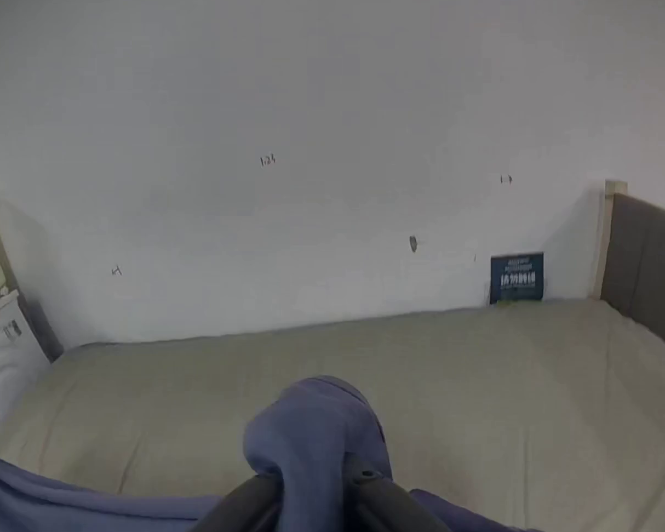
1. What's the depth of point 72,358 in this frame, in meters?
0.917 m
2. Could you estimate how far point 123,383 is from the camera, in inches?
27.7 in
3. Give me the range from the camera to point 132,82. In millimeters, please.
689 mm
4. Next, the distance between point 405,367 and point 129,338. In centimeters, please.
104.2 cm
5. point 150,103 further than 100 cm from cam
no
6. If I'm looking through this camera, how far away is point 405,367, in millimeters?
584 mm
